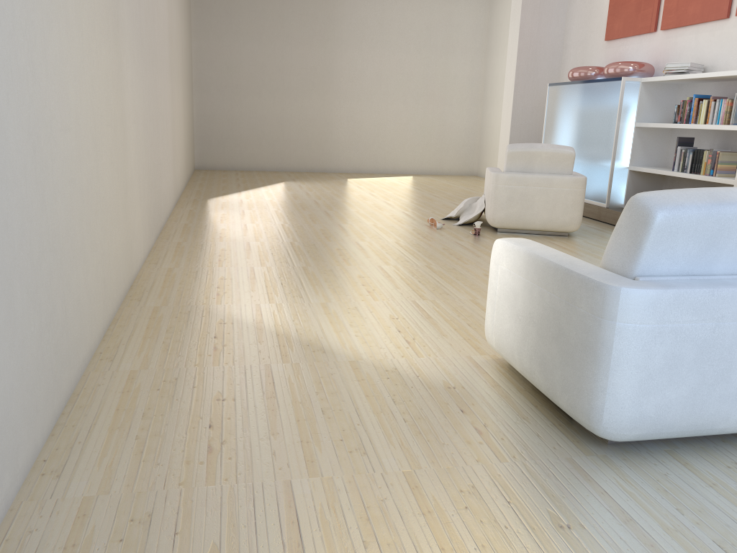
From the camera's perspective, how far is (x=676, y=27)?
6882 millimetres

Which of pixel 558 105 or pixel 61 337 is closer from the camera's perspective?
pixel 61 337

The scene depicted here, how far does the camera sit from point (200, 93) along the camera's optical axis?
36.8 feet

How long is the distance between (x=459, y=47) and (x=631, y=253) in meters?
10.8

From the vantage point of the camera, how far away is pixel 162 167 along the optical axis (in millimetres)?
5720

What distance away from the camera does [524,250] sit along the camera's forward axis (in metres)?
2.44

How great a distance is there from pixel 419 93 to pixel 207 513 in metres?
11.2

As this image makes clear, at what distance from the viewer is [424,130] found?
40.1 feet

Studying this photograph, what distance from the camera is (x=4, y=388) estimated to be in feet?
5.42

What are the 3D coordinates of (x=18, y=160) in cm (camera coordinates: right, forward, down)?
(-98, 178, -32)

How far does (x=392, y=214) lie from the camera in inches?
280

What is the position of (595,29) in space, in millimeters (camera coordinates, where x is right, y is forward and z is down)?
(3009, 8457, -3276)

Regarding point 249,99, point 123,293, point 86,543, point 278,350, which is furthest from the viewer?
point 249,99

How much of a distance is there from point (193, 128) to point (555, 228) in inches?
294

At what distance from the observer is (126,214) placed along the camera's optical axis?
3.66 m

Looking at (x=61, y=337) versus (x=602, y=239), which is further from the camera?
(x=602, y=239)

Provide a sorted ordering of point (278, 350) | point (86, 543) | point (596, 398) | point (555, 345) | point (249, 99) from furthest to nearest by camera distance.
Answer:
1. point (249, 99)
2. point (278, 350)
3. point (555, 345)
4. point (596, 398)
5. point (86, 543)

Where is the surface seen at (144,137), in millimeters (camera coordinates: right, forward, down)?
(-1581, 4502, -977)

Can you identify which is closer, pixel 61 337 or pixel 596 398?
pixel 596 398

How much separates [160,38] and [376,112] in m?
6.64

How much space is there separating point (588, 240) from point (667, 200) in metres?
4.14

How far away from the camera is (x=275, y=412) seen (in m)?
2.27

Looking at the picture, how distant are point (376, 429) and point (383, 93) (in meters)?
10.5
